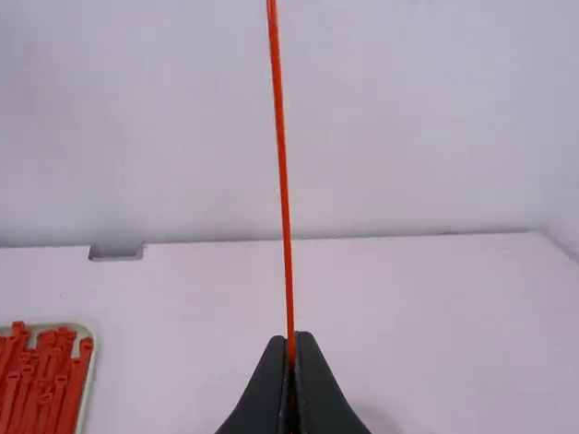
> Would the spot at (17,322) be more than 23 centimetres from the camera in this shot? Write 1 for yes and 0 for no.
1
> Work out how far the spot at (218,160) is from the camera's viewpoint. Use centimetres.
47.6 centimetres.
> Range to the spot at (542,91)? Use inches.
21.9 inches.
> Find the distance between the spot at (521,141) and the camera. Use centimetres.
60.7 centimetres.
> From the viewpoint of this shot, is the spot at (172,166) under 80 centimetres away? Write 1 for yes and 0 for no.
1
